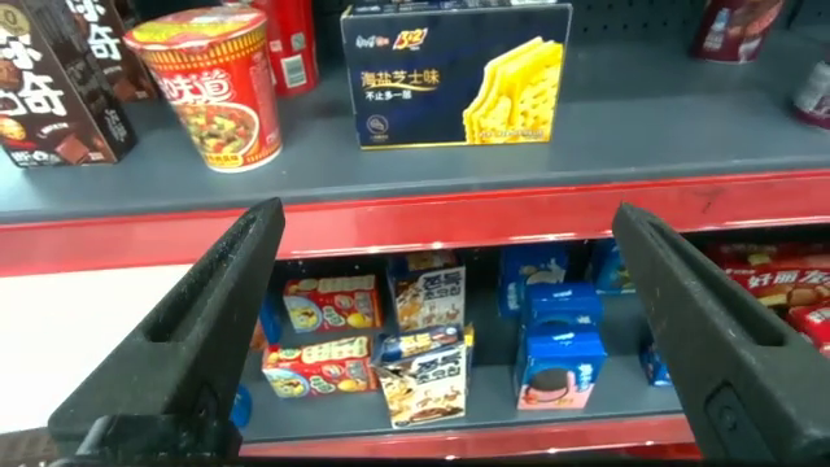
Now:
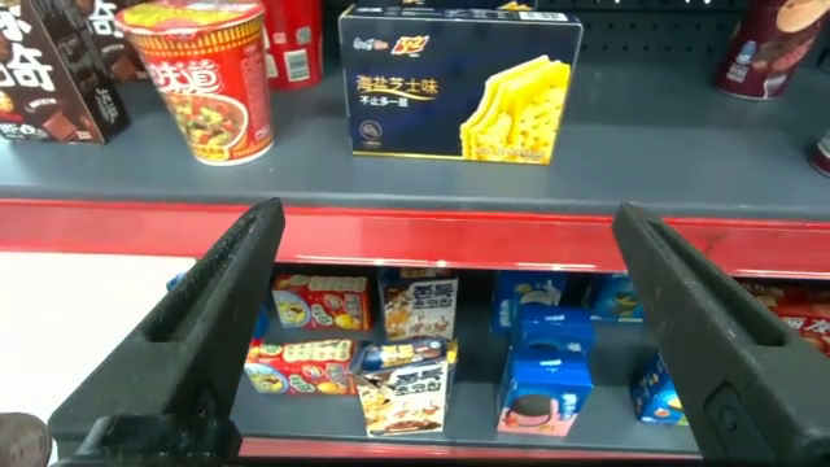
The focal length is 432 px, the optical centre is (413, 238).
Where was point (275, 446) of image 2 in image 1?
[303, 448]
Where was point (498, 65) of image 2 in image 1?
[495, 51]
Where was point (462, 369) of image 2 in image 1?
[477, 353]
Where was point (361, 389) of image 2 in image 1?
[383, 381]
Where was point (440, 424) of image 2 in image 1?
[462, 409]
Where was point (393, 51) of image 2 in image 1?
[395, 46]
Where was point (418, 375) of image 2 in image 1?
[438, 361]
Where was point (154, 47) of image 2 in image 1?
[168, 61]
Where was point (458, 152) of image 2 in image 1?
[462, 138]
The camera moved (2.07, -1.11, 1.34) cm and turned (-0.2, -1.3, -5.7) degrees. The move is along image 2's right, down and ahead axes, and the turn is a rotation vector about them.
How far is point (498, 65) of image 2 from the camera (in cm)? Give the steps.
Match in image 1: (495, 51)
Lens distortion: small
With the camera's turn undone = (495, 51) rotated by (0.2, 1.3, 5.7) degrees = (524, 58)
Shift in x = 524 - 498 = 26 px
Pixels from centre = 524 - 413 = 111 px
Depth = (focal length × move right - pixels from centre × move ahead) / shift = (432 × 2.07 - 111 × 1.34) / 26 = (894.24 - 148.74) / 26 = 745.5 / 26 = 28.7 cm
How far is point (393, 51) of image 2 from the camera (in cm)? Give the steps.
Match in image 1: (395, 46)
Lens distortion: small
With the camera's turn undone = (395, 46) rotated by (0.2, 1.3, 5.7) degrees = (424, 44)
Shift in x = 424 - 393 = 31 px
Pixels from centre = 424 - 413 = 11 px
Depth = (focal length × move right - pixels from centre × move ahead) / shift = (432 × 2.07 - 11 × 1.34) / 31 = (894.24 - 14.74) / 31 = 879.5 / 31 = 28.4 cm
